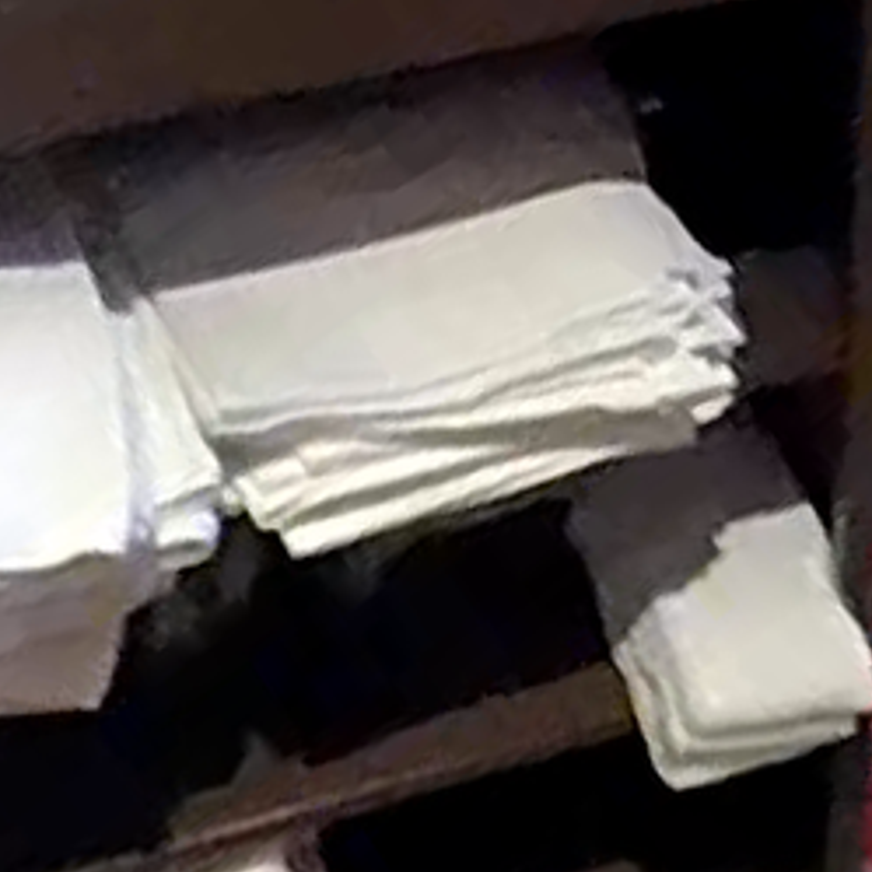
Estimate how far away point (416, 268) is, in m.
1.008
